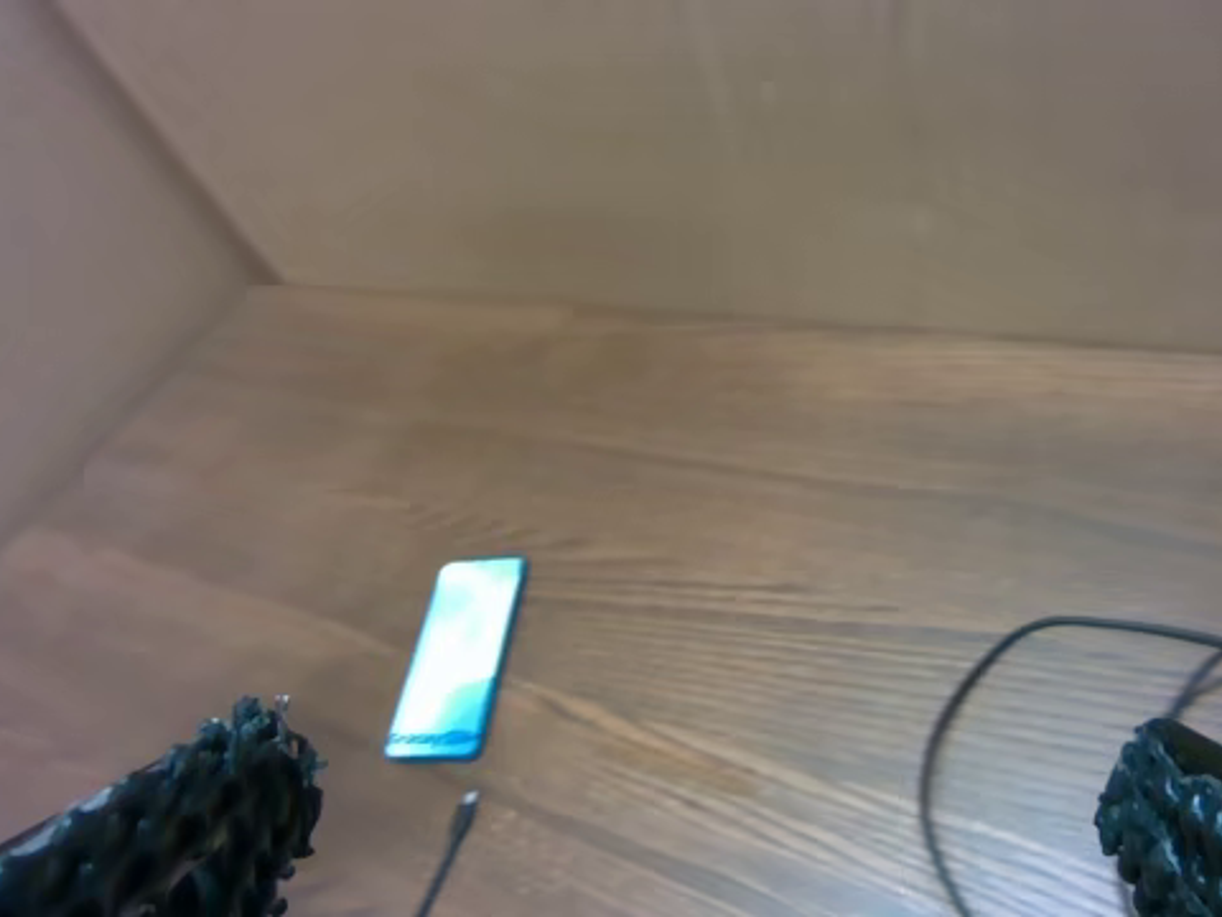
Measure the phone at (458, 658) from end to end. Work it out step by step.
Physical span ≈ 15.4 cm
Edges: (430, 758), (486, 560)
Apparent span = √((486 - 430)² + (758 - 560)²) = 206 px
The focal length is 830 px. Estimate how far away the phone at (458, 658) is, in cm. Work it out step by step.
Depth = focal length × physical span / apparent span = 830 × 15.4 / 206 = 62.0 cm
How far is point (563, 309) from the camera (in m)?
0.857
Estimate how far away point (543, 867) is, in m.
0.510
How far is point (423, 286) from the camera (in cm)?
93.1
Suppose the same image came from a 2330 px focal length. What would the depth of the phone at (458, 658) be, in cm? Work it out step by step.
Depth = focal length × physical span / apparent span = 2330 × 15.4 / 206 = 174.2 cm
